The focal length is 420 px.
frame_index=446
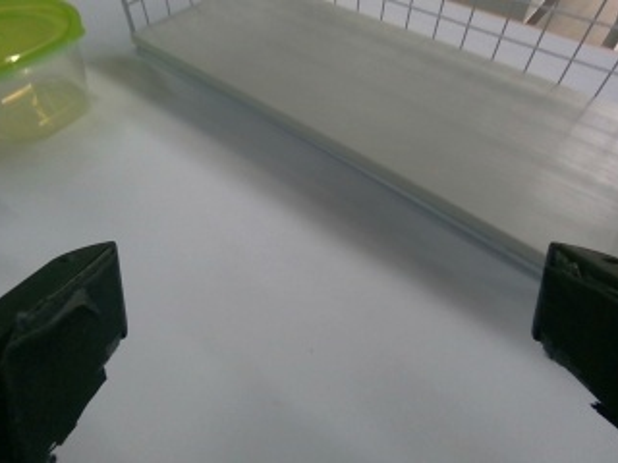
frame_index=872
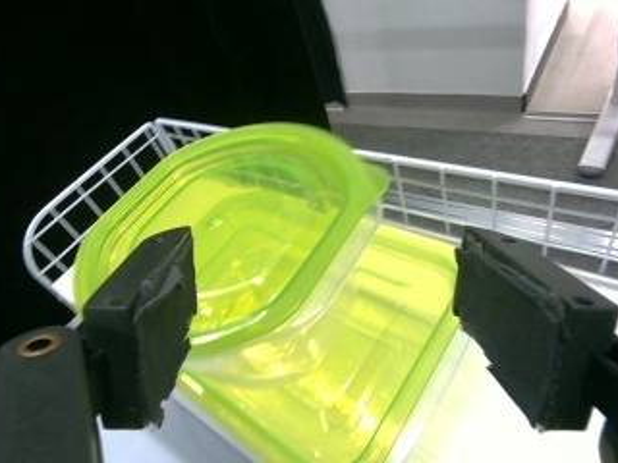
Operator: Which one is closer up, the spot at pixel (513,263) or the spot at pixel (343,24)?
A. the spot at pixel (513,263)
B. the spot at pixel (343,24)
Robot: A
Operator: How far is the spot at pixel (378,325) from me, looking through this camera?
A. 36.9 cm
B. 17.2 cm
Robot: B
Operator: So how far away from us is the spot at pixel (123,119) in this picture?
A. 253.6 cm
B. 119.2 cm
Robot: B
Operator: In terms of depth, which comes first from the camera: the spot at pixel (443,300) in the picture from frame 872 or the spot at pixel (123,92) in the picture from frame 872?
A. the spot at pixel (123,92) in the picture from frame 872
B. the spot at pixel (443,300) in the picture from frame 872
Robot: B
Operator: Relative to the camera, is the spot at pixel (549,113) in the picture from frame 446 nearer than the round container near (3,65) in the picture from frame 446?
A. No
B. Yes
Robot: A
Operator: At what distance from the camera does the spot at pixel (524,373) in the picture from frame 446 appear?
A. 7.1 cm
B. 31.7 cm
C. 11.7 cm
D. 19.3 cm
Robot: D
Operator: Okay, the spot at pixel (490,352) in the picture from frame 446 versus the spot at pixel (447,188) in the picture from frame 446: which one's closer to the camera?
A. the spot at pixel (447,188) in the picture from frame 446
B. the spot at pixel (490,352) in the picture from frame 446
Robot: B
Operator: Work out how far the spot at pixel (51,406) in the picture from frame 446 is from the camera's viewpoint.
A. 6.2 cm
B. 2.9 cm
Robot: A
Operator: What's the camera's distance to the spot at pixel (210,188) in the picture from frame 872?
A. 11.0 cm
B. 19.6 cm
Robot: B
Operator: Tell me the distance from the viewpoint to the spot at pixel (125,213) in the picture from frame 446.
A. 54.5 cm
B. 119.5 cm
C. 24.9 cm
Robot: C
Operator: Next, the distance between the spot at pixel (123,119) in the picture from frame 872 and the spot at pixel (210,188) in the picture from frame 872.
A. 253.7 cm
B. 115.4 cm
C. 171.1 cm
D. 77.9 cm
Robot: B
